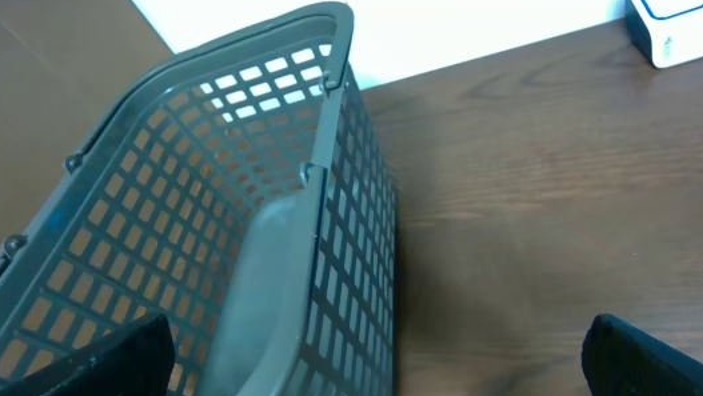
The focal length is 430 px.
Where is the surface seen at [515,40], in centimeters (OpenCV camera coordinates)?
(28.1, -27.0, 71.7)

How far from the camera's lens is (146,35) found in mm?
761

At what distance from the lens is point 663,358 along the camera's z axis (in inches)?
2.72

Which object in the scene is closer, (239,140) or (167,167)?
(167,167)

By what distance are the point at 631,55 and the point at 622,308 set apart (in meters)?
0.399

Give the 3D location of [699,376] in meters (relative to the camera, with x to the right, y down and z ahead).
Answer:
(0.053, 0.027, 0.063)

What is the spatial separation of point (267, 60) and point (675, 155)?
0.485 meters

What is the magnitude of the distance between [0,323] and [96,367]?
35.2cm

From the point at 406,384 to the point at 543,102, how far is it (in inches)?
17.19

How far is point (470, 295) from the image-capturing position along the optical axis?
18.78 inches

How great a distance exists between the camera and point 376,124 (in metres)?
0.746

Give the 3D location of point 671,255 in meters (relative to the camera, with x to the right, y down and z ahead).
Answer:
(0.320, 0.057, 0.414)

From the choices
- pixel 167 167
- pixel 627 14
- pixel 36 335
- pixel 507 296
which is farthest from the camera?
pixel 627 14

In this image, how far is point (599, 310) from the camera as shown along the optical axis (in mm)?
412

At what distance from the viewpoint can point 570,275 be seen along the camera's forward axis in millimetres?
445

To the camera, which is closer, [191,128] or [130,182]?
[130,182]

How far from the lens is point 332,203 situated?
31.6 centimetres

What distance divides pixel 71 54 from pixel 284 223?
0.383 m

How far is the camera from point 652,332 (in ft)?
1.250

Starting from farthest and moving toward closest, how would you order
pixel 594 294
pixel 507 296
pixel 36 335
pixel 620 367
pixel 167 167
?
pixel 167 167 → pixel 507 296 → pixel 594 294 → pixel 36 335 → pixel 620 367

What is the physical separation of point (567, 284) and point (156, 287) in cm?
44.3

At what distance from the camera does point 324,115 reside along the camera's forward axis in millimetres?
326

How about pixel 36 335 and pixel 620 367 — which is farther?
pixel 36 335
